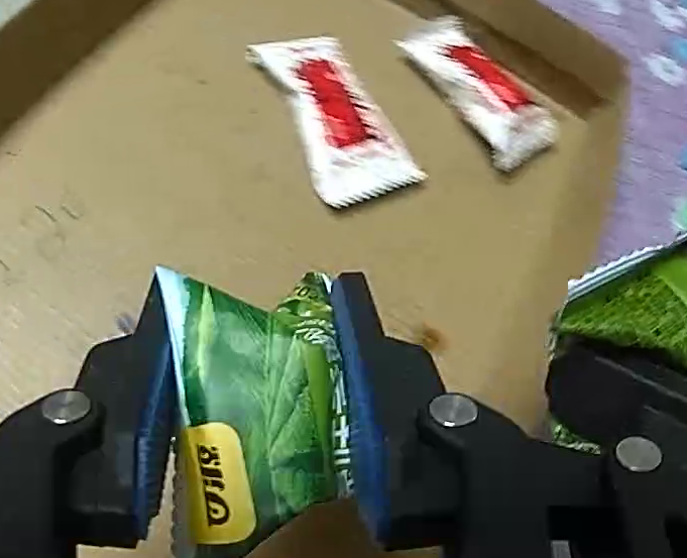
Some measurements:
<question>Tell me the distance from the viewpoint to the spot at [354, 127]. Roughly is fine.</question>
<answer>The camera is 22 cm from the spot at [354, 127].</answer>
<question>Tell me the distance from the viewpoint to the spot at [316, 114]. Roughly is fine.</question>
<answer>The camera is 22 cm from the spot at [316, 114].</answer>
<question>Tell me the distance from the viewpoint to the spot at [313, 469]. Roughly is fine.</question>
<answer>The camera is 10 cm from the spot at [313, 469].</answer>
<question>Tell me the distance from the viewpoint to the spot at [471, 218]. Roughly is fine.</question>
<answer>The camera is 23 cm from the spot at [471, 218].</answer>
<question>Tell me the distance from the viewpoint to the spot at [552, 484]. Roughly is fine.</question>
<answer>The camera is 8 cm from the spot at [552, 484].</answer>
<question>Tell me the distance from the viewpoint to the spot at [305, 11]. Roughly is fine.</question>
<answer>The camera is 25 cm from the spot at [305, 11].</answer>
